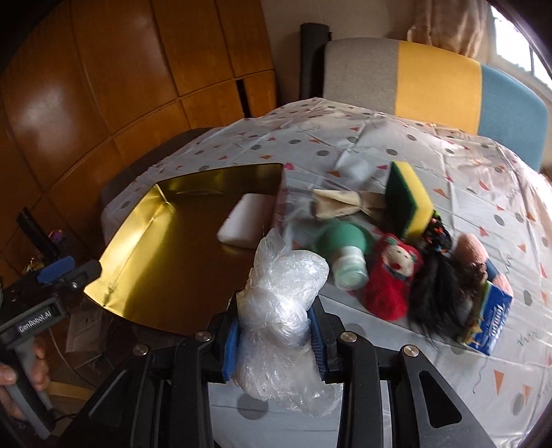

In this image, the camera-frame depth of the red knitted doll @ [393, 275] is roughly 7.4 in.
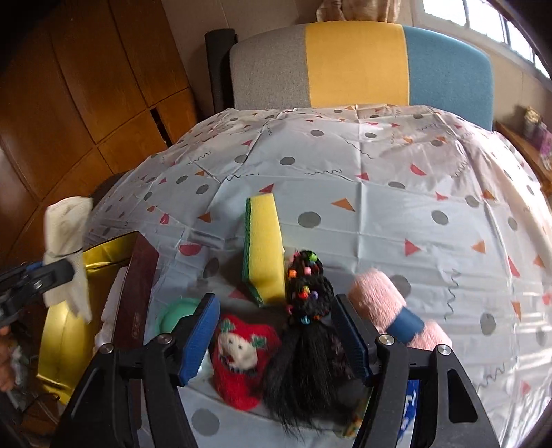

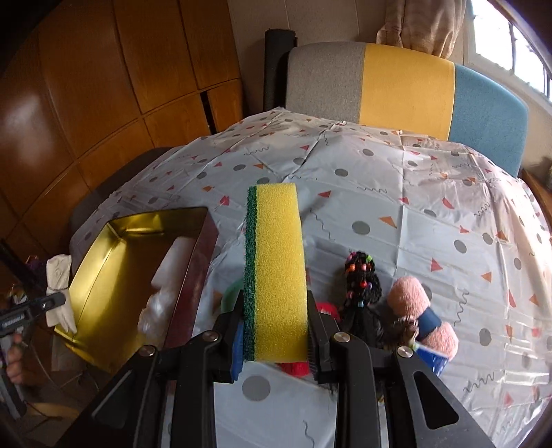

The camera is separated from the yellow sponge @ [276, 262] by 4.0 in.
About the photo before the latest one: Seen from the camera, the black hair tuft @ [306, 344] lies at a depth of 6.2 in.
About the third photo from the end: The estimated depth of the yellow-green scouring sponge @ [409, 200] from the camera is 8.3 in.
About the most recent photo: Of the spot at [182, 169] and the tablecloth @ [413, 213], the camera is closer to the tablecloth @ [413, 213].
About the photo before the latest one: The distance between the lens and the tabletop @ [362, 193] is 11.7 in.
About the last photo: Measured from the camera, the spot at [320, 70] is 27.1 in away.
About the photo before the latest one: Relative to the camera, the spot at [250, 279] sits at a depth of 6.6 in.
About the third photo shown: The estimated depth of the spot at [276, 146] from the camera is 21.1 in.
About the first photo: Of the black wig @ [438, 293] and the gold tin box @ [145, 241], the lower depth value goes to the black wig.
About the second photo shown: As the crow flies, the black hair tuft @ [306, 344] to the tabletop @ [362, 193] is 9.3 in.
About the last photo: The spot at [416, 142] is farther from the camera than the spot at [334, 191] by 6.0 in.
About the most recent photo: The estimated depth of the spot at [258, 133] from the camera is 25.1 in.
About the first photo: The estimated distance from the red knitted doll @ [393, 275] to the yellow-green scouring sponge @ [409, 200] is 3.7 in.
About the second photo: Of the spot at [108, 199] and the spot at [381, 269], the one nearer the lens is the spot at [381, 269].
